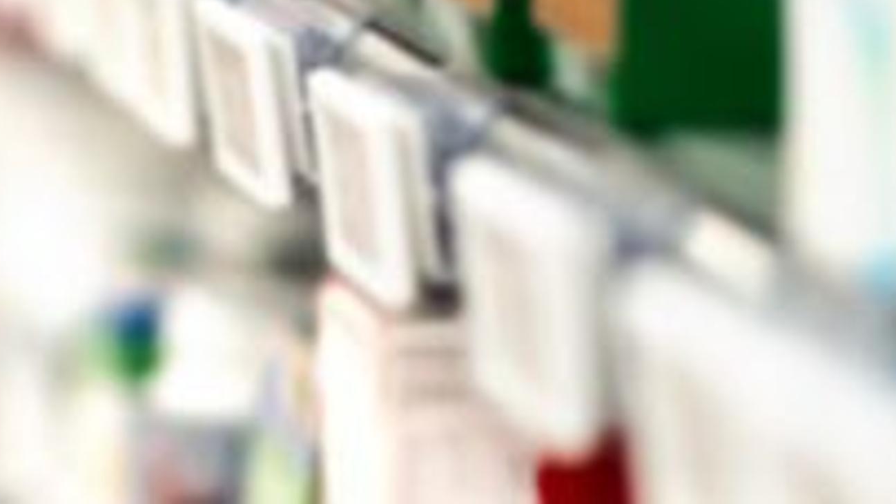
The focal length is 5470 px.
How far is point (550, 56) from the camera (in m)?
1.38
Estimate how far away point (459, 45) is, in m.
1.42
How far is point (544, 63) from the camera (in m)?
1.38
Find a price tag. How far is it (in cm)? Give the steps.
Position in the image: (535, 301)
Endpoints: (500, 160), (569, 454)
Apparent span = sqrt((569 - 500)**2 + (454 - 160)**2) = 302 px
Real span ~ 7.0 cm
Depth = focal length * real span / apparent span = 5470 * 7.0 / 302 = 126.8 cm
